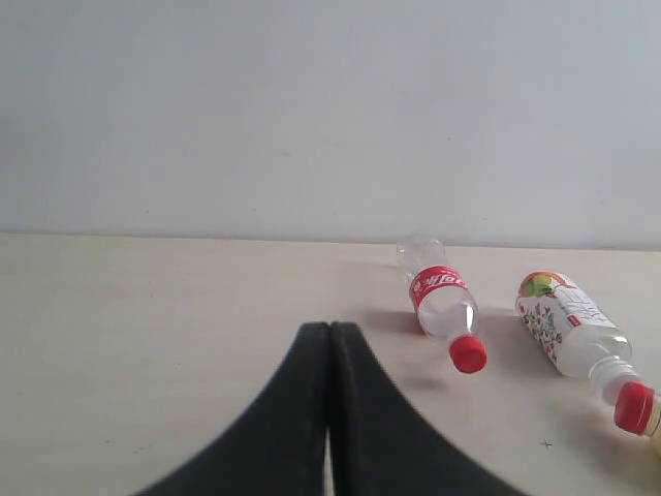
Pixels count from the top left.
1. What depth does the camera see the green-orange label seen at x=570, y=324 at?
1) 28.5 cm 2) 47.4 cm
2) 47.4 cm
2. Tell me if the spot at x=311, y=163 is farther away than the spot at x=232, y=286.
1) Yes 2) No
1) Yes
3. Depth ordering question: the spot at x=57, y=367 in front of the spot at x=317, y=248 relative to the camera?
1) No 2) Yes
2) Yes
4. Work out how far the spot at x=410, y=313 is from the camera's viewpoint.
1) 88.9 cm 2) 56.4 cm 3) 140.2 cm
2) 56.4 cm
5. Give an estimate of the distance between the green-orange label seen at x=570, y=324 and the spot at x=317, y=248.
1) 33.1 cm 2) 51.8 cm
1) 33.1 cm
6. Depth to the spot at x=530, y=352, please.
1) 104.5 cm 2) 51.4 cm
2) 51.4 cm
